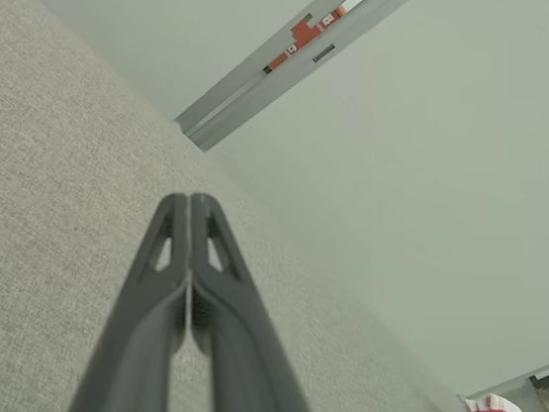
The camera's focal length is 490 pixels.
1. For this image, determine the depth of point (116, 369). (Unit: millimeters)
59mm
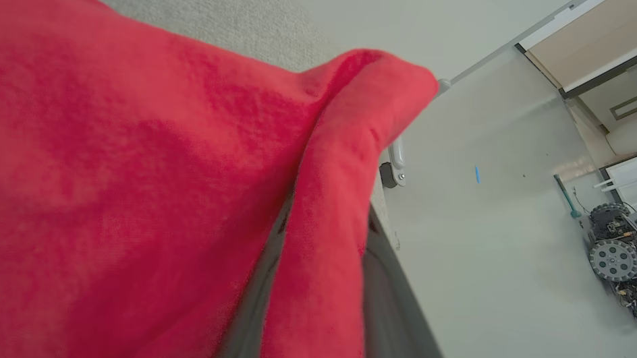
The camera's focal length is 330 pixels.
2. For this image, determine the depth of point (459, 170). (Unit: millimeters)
1344mm
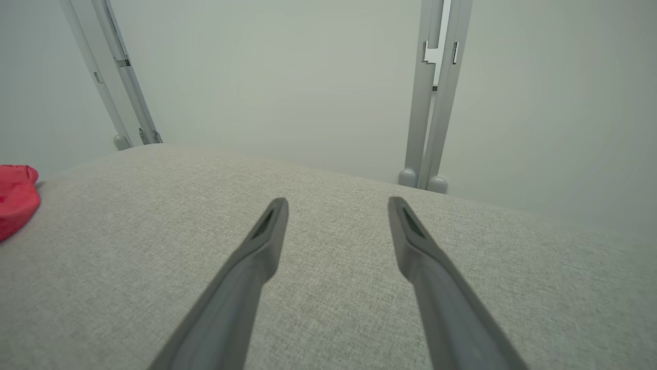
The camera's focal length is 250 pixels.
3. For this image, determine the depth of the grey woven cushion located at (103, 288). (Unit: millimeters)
178mm
